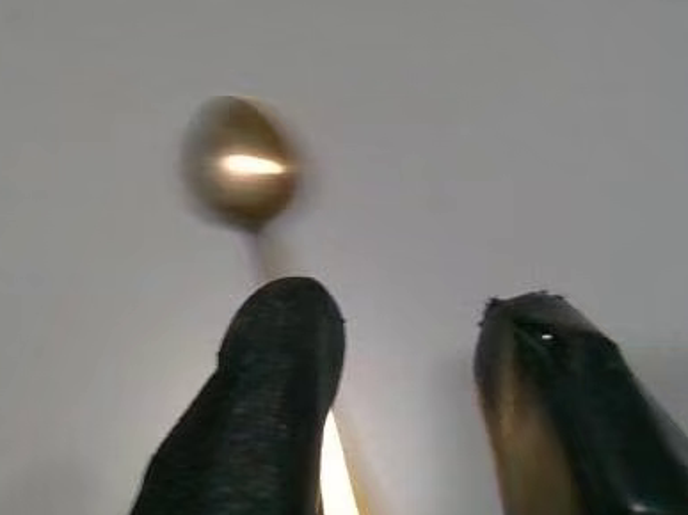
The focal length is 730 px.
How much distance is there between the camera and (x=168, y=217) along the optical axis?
27.0cm

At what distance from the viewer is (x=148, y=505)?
0.206 ft

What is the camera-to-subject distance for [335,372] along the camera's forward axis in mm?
87

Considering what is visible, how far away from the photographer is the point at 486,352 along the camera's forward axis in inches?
3.90

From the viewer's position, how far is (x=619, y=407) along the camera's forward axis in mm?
69

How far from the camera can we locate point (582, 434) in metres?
0.068

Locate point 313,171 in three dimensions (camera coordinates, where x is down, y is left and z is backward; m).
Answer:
(-0.034, 0.012, -0.287)

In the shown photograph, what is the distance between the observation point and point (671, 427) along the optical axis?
71 millimetres

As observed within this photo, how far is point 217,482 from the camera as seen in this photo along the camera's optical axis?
2.42 inches

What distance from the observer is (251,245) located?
258mm
